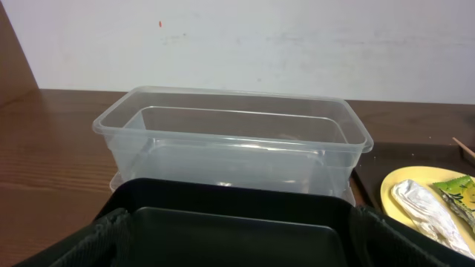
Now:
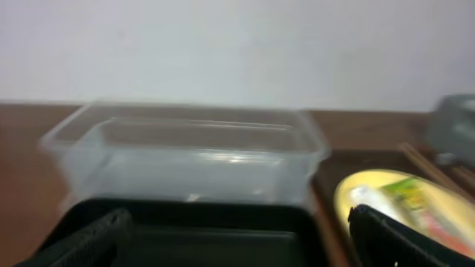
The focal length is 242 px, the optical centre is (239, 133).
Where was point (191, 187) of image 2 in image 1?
[228, 173]
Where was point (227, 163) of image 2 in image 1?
[265, 152]
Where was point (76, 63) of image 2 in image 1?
[120, 53]
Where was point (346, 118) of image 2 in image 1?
[392, 108]
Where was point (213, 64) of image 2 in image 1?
[250, 52]
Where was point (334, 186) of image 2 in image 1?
[379, 180]
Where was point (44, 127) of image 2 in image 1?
[94, 112]
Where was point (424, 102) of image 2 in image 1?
out of view
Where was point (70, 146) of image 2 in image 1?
[117, 130]
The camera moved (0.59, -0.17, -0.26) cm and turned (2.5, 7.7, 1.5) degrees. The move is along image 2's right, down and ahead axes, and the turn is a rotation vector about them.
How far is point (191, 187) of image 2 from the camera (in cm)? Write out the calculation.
In image 1: (228, 173)
Lens distortion: small
Without the rotation = (228, 173) rotated by (-2.5, -7.7, -1.5) degrees = (196, 185)
Shift in x = 196 - 191 = 5 px, too small to triangulate
Estimated depth ~ 28.2 cm
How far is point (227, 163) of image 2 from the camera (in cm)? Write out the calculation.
In image 1: (265, 152)
Lens distortion: small
Without the rotation = (265, 152) rotated by (-2.5, -7.7, -1.5) degrees = (233, 162)
Shift in x = 233 - 227 = 6 px, too small to triangulate
Estimated depth ~ 26.5 cm
